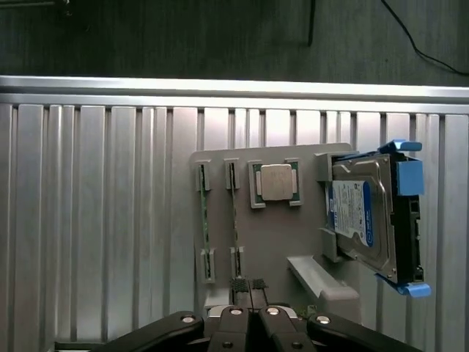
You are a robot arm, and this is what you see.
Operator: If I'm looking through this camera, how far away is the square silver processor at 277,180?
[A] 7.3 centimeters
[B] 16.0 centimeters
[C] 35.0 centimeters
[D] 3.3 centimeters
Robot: [C]
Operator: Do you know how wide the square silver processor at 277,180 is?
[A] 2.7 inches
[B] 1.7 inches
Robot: [B]
